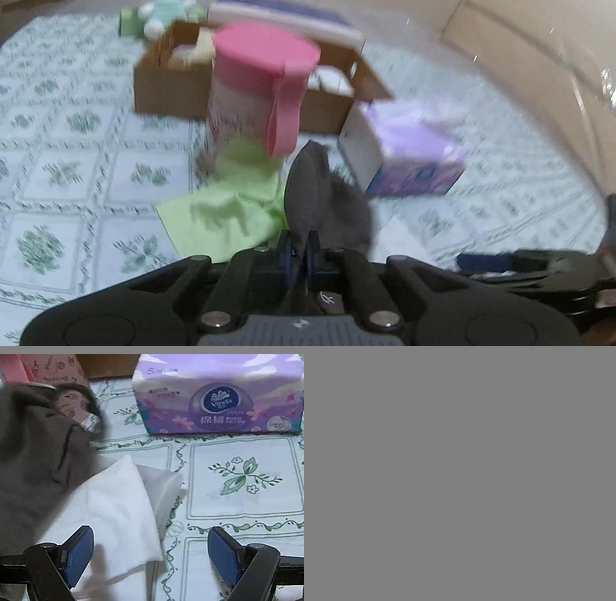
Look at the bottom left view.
**Find the depth of the spot at pixel (x=201, y=504).
Options: 10.5 cm | 20.1 cm | 38.4 cm | 73.4 cm**
20.1 cm

**Guess how far the white tissue near (x=120, y=505) is from the lens.
Options: 8.8 cm | 4.2 cm | 18.5 cm**
18.5 cm

**distance camera the grey cloth near (x=8, y=458)
Options: 9.4 cm | 18.4 cm**
18.4 cm

**So which is further, the spot at pixel (x=192, y=542) or the spot at pixel (x=266, y=442)?
Options: the spot at pixel (x=192, y=542) | the spot at pixel (x=266, y=442)**
the spot at pixel (x=266, y=442)

**is the spot at pixel (x=178, y=383) further away than 8.4 cm from cam
Options: Yes | No**
Yes

**Distance of the spot at pixel (x=104, y=492) from camera < 9 cm?
Options: No | Yes**
No

**If I'm looking through this camera, how far away is the spot at pixel (x=245, y=472)?
Options: 11.5 cm | 6.4 cm | 20.7 cm | 3.5 cm**
20.7 cm

